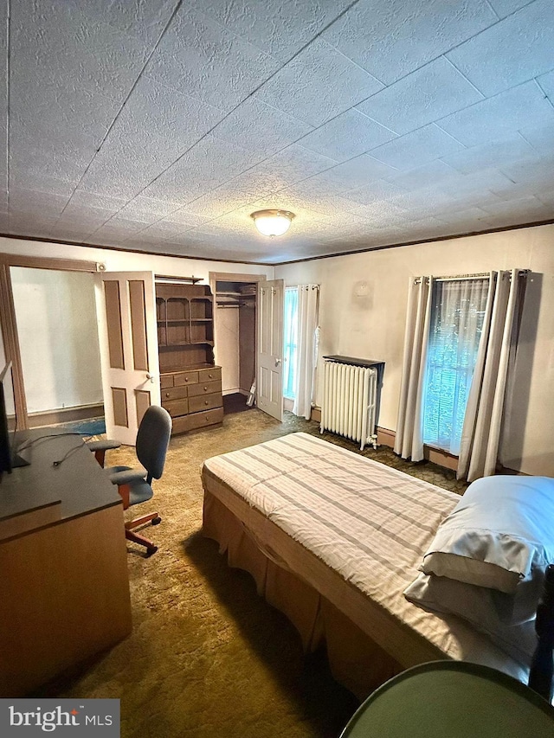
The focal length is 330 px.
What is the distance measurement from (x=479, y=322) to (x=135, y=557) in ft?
11.4

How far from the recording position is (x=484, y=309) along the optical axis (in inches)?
120

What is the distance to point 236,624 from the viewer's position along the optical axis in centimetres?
177

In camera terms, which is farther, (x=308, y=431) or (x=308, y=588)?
(x=308, y=431)

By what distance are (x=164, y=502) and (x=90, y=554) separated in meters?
1.41

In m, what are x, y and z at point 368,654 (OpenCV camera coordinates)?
(0.37, 1.16, 1.33)

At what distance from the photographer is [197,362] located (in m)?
5.11

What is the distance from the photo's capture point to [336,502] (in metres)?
1.85

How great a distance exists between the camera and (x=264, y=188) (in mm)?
1953

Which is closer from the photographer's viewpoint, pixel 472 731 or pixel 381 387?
pixel 472 731

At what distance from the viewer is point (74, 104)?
1.17m

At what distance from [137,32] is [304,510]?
197 cm

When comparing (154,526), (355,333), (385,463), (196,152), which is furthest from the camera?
(355,333)

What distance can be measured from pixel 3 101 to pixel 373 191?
5.84 feet

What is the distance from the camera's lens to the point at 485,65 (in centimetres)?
97

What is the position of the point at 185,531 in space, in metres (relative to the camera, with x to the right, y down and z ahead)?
(-0.71, 1.26, 2.53)

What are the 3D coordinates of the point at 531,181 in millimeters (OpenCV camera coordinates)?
(1440, -1061, 1842)

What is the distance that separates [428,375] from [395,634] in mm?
2752

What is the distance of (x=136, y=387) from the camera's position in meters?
3.96

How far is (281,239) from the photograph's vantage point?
11.1ft

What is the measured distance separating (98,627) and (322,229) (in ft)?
10.4

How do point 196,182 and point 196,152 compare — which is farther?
point 196,182

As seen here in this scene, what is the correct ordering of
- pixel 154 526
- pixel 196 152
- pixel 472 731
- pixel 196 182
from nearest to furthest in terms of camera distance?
pixel 472 731
pixel 196 152
pixel 196 182
pixel 154 526
